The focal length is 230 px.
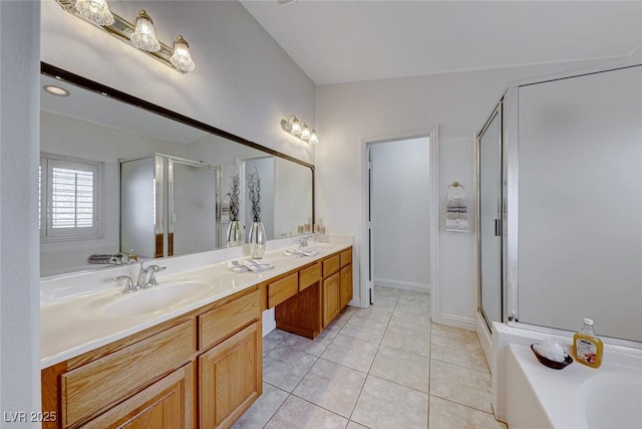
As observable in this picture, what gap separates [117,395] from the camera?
2.48 ft

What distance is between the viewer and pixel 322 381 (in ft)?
5.35

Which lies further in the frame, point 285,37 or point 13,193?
point 285,37

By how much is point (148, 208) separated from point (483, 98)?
303 cm

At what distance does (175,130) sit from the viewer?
4.66ft

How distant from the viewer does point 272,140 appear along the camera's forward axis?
2.25 meters

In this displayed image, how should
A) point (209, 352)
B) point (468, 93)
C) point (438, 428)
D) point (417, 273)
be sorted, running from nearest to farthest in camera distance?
1. point (209, 352)
2. point (438, 428)
3. point (468, 93)
4. point (417, 273)

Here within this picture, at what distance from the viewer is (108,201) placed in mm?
1142

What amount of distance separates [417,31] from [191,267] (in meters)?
2.60

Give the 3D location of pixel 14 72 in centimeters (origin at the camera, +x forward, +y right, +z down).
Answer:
(34, -45, -21)

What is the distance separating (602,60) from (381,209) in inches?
104

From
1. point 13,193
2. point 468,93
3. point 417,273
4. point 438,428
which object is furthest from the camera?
point 417,273

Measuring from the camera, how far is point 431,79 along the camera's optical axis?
254 centimetres

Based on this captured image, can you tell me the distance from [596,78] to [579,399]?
5.73ft

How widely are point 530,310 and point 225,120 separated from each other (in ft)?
8.01

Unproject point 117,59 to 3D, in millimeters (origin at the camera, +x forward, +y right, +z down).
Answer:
(1147, -1005, -764)

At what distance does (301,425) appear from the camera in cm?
130

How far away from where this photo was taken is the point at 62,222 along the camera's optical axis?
3.31 feet

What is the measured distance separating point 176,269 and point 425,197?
3138 millimetres

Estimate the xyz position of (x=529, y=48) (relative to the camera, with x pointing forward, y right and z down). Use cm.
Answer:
(211, 189, -151)

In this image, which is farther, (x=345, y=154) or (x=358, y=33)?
(x=345, y=154)

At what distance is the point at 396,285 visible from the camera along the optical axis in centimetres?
355

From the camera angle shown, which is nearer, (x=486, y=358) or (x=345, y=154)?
(x=486, y=358)
